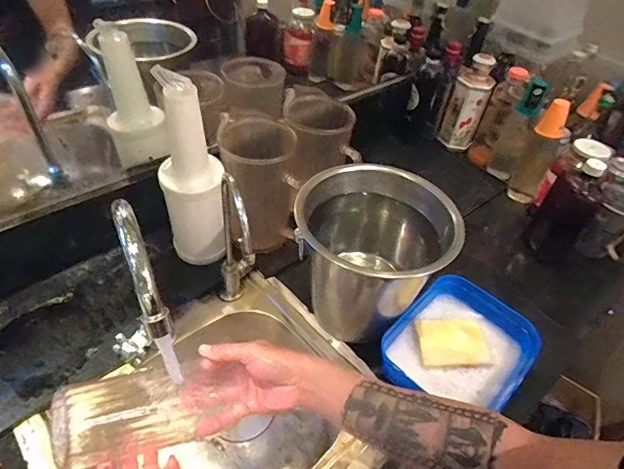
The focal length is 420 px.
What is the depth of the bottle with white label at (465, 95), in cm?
100.8
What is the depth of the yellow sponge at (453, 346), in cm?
60.3
